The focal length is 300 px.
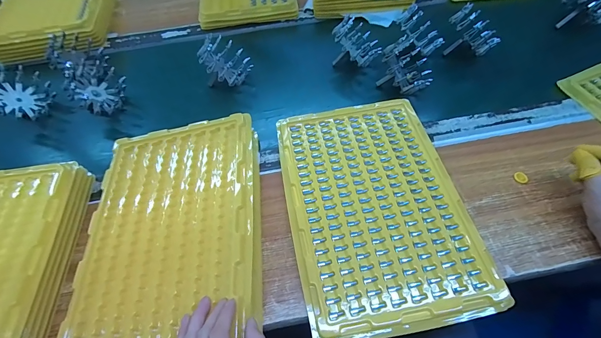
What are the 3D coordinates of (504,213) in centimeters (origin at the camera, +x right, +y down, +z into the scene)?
(32.4, 7.1, 46.8)

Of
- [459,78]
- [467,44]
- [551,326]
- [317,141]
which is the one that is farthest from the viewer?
[551,326]

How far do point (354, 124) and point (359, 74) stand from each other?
18.5cm

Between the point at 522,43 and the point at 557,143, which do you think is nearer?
the point at 557,143

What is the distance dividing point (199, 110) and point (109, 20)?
0.44 m

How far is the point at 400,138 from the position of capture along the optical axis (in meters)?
0.53

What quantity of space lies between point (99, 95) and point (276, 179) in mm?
440

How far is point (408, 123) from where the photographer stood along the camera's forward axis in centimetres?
53.9

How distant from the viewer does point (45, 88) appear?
2.171ft

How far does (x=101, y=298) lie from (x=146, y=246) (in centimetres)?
8.3

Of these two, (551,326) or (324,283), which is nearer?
(324,283)

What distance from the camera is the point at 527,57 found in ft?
2.73

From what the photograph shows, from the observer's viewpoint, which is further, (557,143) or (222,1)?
(222,1)

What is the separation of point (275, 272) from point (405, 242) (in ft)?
0.64

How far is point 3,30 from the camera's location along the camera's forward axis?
719 millimetres

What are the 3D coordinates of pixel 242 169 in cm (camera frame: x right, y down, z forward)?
(-9.1, 0.0, 46.1)

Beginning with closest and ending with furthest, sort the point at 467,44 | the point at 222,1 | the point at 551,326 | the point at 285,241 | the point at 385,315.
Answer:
the point at 385,315 → the point at 285,241 → the point at 467,44 → the point at 222,1 → the point at 551,326

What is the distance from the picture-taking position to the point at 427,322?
1.216ft

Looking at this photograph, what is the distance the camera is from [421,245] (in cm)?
42.1

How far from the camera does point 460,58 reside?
0.68 m

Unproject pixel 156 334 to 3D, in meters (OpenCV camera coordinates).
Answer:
(-0.176, 0.202, 0.361)

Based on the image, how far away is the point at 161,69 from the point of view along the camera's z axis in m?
0.71

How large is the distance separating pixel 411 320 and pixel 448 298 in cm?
5.5
